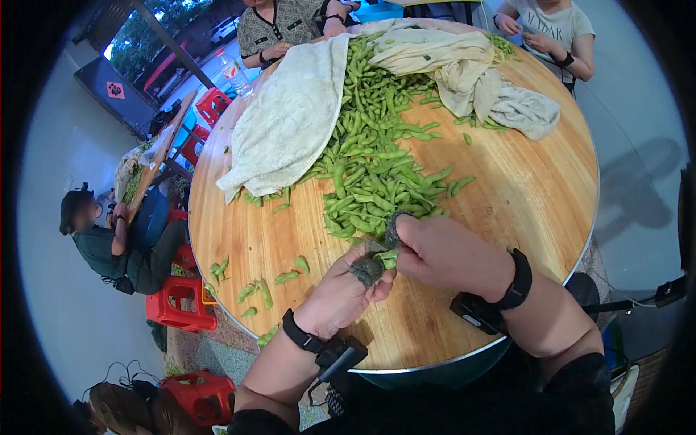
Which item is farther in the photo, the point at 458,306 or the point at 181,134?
the point at 181,134

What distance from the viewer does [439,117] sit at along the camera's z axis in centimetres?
37.2

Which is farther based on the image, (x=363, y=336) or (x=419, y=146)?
(x=419, y=146)

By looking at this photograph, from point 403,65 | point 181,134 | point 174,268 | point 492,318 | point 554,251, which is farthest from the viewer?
point 174,268

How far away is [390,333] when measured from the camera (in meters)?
0.266

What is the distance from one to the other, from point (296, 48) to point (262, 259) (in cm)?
45.1

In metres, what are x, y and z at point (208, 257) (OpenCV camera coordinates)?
(-0.338, 0.086, 0.420)

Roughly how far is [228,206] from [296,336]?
0.359 m

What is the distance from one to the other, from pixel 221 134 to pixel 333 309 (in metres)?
0.697

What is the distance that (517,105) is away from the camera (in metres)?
0.285

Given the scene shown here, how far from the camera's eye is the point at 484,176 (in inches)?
12.04

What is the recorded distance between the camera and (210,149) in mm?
599

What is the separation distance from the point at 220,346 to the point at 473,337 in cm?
160.0

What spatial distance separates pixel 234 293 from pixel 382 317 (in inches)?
10.95

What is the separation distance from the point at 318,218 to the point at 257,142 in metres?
0.183

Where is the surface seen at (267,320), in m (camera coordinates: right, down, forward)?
(-0.148, 0.167, 0.323)

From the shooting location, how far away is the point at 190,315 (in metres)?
1.080

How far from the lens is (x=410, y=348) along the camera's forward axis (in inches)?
9.81

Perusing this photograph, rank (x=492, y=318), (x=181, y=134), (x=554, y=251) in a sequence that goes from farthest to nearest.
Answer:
(x=181, y=134)
(x=554, y=251)
(x=492, y=318)

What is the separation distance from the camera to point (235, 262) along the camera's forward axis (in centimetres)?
38.4

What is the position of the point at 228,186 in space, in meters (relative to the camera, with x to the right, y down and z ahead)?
(-0.264, -0.070, 0.401)

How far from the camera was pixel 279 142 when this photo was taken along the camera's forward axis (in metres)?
0.357

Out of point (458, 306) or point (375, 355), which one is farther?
point (375, 355)
